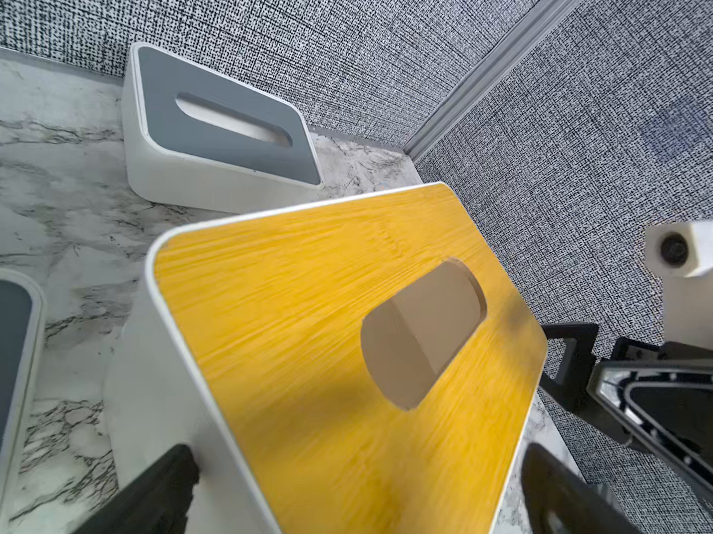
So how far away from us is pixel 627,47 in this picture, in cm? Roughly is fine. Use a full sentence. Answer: Measured from the camera, pixel 627,47 is 53 cm away.
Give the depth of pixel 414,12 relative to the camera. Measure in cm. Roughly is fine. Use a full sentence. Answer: The distance from the camera to pixel 414,12 is 48 cm.
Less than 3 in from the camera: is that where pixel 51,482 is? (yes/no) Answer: no
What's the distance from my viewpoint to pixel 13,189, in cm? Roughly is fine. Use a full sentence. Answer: The distance from the camera to pixel 13,189 is 23 cm.
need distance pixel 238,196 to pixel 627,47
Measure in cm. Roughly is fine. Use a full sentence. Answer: A straight line from pixel 238,196 to pixel 627,47 would be 63 cm long.
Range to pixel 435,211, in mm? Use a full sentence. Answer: In this image, the depth of pixel 435,211 is roughly 202 mm.
